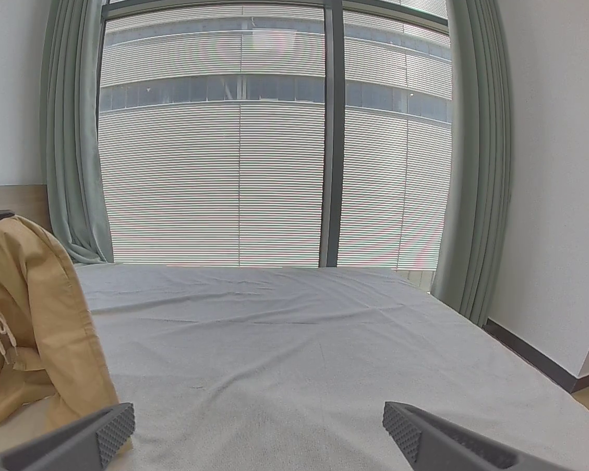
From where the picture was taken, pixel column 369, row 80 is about 1.5 metres away.
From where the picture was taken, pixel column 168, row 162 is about 1.4 metres away.
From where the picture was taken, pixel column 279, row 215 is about 1.6 metres away.
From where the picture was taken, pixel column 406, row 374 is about 0.6 metres away.
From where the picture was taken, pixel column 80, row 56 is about 1.1 metres away.
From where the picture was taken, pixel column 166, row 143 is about 1.4 metres away.
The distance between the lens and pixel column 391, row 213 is 1.6 metres.
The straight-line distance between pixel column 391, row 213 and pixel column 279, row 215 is 0.7 metres.
